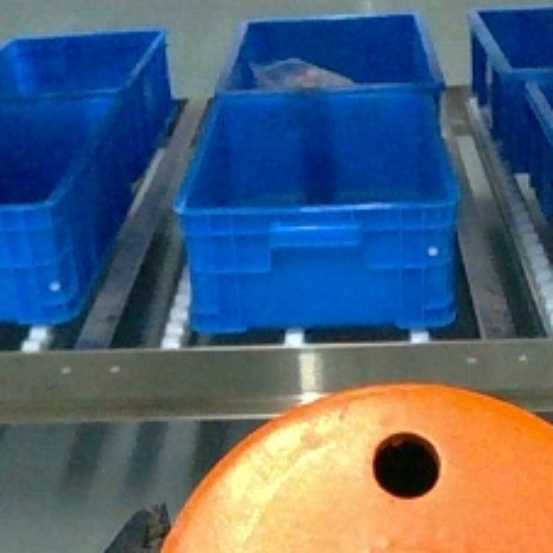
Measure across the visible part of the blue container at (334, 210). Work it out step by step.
Real span ≈ 31.1 cm
Edge pixels: (179, 214), (456, 208)
Apparent span = √((456 - 179)² + (214 - 208)²) = 277 px
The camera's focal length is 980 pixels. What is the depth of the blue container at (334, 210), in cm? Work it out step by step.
Distance from the camera = focal length · real span / apparent span = 980 · 31.1 / 277 = 110.0 cm
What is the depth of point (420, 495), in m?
0.08
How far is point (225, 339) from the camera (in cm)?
123.5
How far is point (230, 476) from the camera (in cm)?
7.9
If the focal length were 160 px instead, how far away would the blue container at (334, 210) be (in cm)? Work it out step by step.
Distance from the camera = focal length · real span / apparent span = 160 · 31.1 / 277 = 18.0 cm
